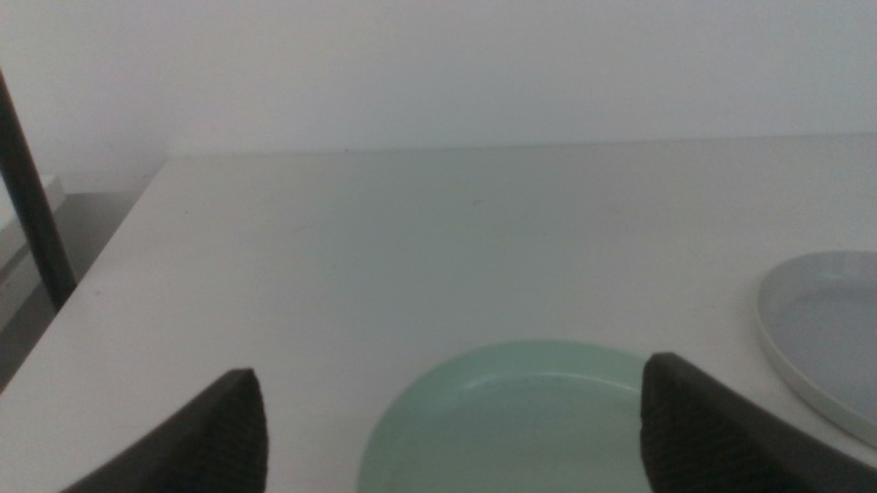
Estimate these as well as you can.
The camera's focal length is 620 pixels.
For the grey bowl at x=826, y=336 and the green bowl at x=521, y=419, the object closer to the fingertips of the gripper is the green bowl.
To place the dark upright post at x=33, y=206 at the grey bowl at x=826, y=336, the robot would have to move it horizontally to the right in the image.
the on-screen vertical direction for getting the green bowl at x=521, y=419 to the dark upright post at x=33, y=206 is up
